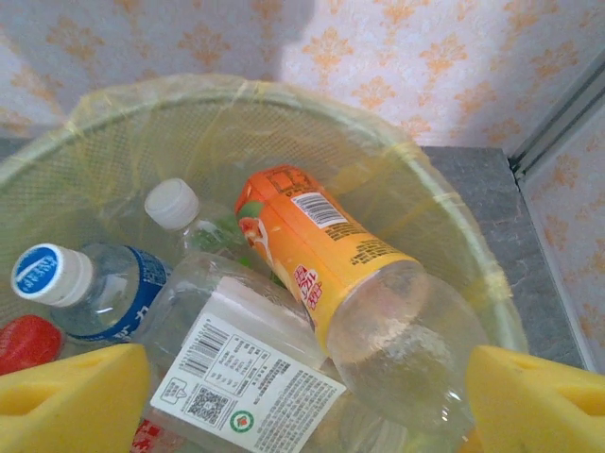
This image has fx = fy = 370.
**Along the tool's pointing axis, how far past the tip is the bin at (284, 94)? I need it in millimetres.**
161 mm.

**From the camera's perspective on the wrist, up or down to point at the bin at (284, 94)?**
Up.

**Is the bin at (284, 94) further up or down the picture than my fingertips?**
Up.

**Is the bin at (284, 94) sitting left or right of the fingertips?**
Left.

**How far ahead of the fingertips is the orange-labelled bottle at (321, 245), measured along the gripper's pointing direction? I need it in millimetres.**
90 mm.

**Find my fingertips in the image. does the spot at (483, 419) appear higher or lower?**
Lower.

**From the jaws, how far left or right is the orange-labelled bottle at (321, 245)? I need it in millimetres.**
7 mm to the right.

